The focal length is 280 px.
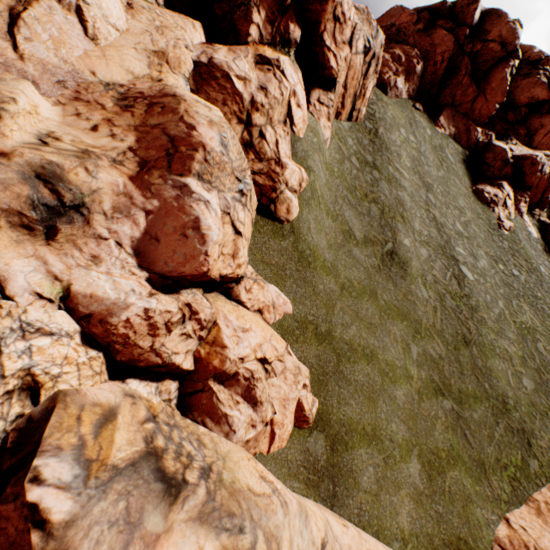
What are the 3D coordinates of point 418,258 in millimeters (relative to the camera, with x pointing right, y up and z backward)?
(10122, 1185, -19453)

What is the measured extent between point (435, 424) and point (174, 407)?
13835mm

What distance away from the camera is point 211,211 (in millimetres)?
7602

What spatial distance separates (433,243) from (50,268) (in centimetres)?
2316

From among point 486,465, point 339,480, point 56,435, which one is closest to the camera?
point 56,435

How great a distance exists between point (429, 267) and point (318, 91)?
46.7 feet

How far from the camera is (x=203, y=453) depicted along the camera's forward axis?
7.05 metres

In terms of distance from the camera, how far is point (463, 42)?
1204 inches

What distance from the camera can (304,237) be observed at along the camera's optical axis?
13648mm

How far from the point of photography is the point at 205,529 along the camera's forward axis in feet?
18.0

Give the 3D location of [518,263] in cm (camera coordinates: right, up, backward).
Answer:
(2395, 114, -2703)

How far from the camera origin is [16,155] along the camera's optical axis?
6152 millimetres

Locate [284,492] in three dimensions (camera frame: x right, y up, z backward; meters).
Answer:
(0.26, -5.81, -7.33)

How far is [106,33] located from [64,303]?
9185mm

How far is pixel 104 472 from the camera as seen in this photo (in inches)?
189

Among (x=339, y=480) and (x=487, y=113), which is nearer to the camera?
(x=339, y=480)

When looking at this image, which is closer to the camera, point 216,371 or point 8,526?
point 8,526

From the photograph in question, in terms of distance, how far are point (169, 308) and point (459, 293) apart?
69.6ft

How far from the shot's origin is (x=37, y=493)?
400 cm

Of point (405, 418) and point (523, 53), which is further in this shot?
point (523, 53)

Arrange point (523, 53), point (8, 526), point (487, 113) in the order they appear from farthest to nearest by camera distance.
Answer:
point (523, 53), point (487, 113), point (8, 526)

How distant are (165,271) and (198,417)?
460 centimetres

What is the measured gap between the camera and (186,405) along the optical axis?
27.7ft
